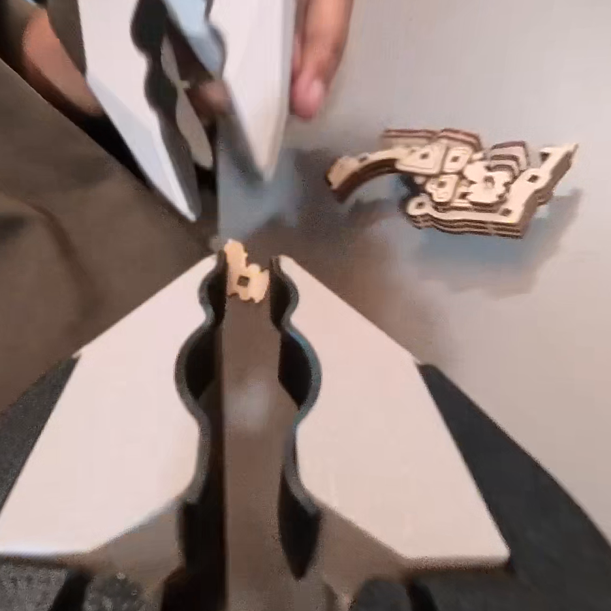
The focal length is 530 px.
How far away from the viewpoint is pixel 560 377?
0.542ft

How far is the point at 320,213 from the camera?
0.832 ft

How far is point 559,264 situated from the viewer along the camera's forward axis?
18.4cm

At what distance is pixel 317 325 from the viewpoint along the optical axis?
0.343 feet

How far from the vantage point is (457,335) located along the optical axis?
0.616 feet

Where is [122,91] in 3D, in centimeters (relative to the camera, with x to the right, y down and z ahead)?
(-5.7, -6.6, 15.5)

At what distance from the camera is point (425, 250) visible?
0.213m

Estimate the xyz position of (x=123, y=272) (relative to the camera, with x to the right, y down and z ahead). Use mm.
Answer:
(-102, -19, 281)

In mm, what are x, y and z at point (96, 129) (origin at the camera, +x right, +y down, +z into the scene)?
(-150, -125, 359)

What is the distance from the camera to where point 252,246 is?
0.874ft

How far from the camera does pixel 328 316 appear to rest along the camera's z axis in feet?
0.352

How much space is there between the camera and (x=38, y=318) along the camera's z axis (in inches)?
9.47
